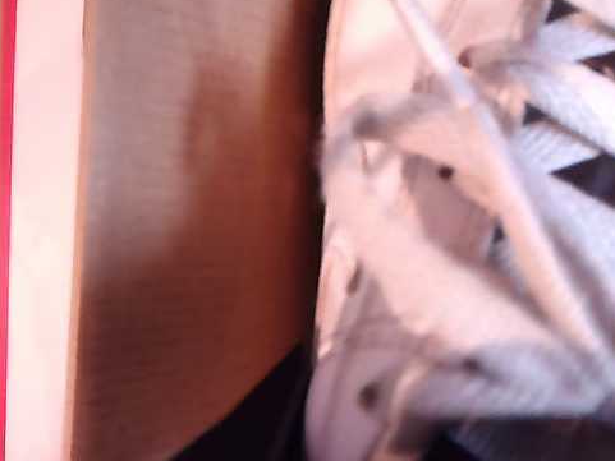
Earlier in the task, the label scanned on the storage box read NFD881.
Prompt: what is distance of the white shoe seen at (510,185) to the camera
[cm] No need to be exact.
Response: 10 cm

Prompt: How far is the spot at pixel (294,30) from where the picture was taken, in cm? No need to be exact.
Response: 15 cm

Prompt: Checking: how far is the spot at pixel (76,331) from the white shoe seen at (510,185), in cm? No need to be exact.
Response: 9 cm

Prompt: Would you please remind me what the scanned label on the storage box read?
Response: The scanned label on the storage box read NFD881.

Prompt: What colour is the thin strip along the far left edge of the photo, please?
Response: Red

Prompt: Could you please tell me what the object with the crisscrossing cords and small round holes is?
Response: A shoe

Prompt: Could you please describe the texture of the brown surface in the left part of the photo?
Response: It has fine, roughly horizontal lines across it.

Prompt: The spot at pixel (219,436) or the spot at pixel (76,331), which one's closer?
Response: the spot at pixel (219,436)

